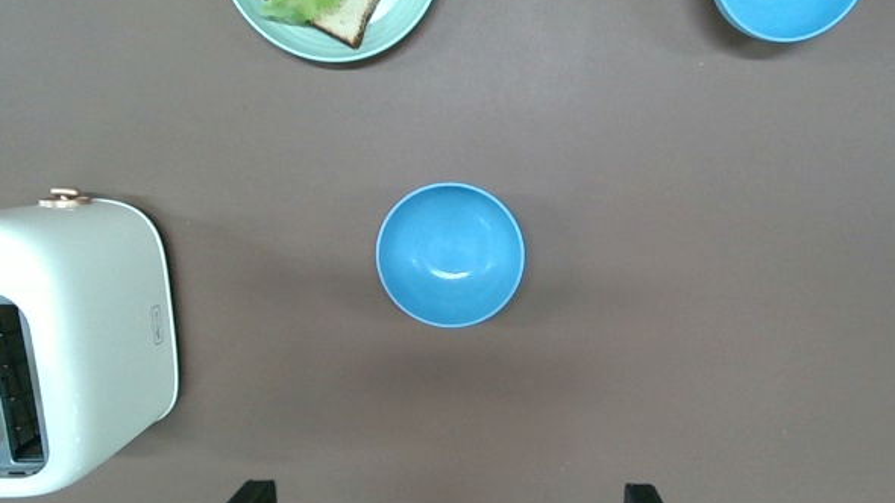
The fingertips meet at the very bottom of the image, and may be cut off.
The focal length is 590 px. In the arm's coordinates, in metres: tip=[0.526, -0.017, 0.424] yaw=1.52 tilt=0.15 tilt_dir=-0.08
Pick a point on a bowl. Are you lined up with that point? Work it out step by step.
Bowl: at (449, 241)
Spot straight below the gripper: (481, 236)
Gap right in the picture: about -0.031 m
Gap up in the picture: about -0.006 m
Picture right, in the arm's axes = (cos(yaw), sin(yaw)) = (cos(1.52), sin(1.52)) = (0.051, 0.999)
Picture up, in the arm's axes = (-sin(yaw), cos(yaw)) = (-0.999, 0.051)
Move = gap right * picture right + gap up * picture up = -0.031 * (0.051, 0.999) + (-0.006) * (-0.999, 0.051) = (0.004, -0.031) m
New position = tip + move = (0.526, -0.017) + (0.004, -0.031) = (0.530, -0.048) m
Length of the move = sqrt(0.004^2 + (-0.031)^2) = 0.031 m
Lined up (within 0.02 m)? 0.031 >= 0.02, so no
